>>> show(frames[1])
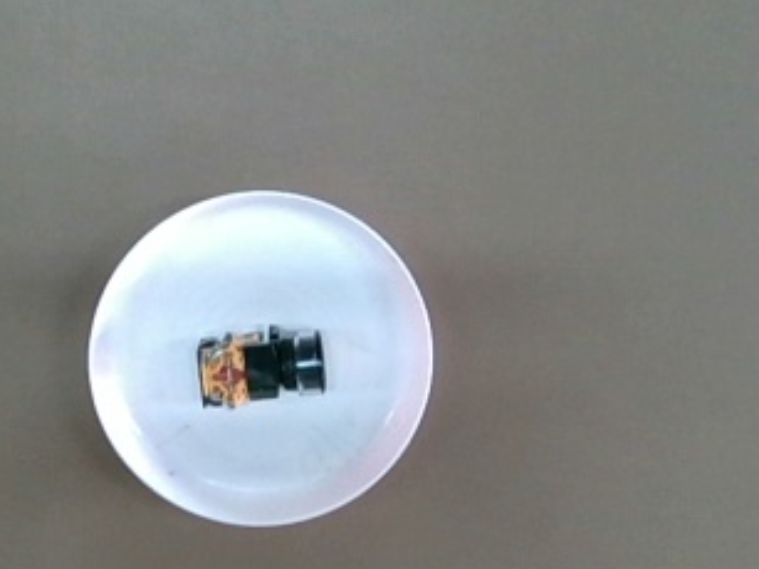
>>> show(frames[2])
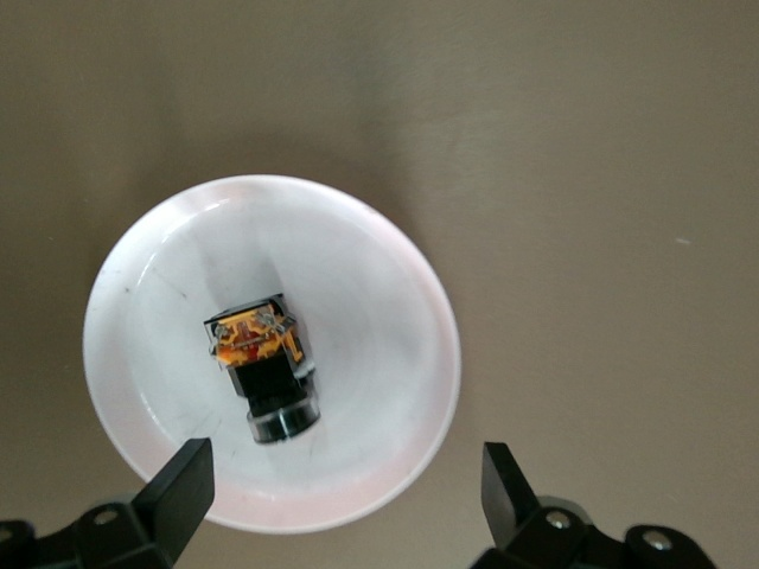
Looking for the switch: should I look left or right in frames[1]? left
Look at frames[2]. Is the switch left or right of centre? left
